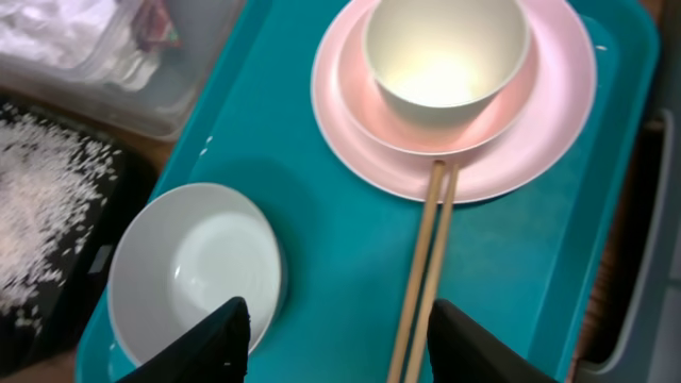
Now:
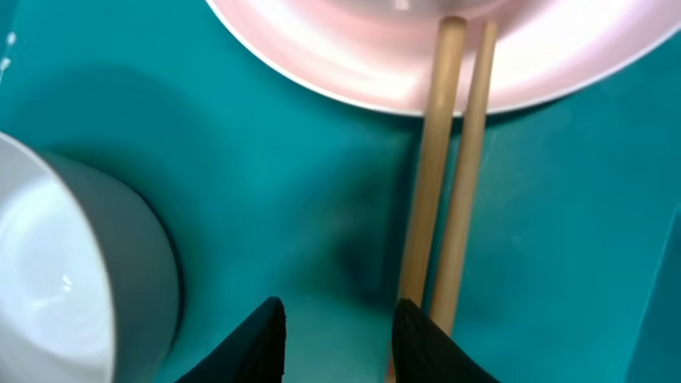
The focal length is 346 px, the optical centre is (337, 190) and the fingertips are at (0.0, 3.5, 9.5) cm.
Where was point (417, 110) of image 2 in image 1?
[421, 198]
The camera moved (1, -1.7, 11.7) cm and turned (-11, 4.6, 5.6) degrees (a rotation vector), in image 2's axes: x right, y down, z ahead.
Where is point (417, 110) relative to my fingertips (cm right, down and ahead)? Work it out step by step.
Match in image 1: (421, 198)
Lens distortion: small
Corrected for the turn = (421, 198) rotated by (11, -4.6, -5.6) degrees = (390, 125)
Parallax in x = 390 - 417 = -27 px
Pixels from centre = 390 - 337 = 53 px
Depth = (focal length × move right - pixels from centre × move ahead) / parallax = (346 × 1 - 53 × 11.7) / (-27) = (346 - 620.1) / (-27) = -274.1 / (-27) = 10.2 cm
Right of the camera = (x - centre x) × depth / focal length = (417 - 337) × 10.2 / 346 = 2.4 cm
Down from the camera = (y - centre y) × depth / focal length = (110 - 190) × 10.2 / 346 = -2.4 cm
From the fingertips = (right, down, depth) - fingertips = (2.4, -2.4, 10.2) - (0.0, 3.5, 9.5) = (2.4, -5.9, 0.7) cm
Would the fingertips close on that exact spot? no
